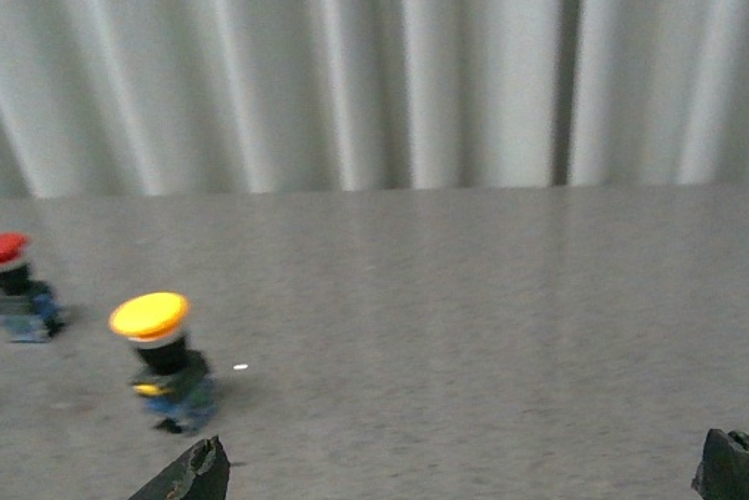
Along the gripper's pointing direction, the yellow cap @ <148, 317> lies ahead of the fingertips by 19.1 cm.
The side-to-side move that centers the gripper on the yellow cap @ <148, 317> is 14.1 cm left.
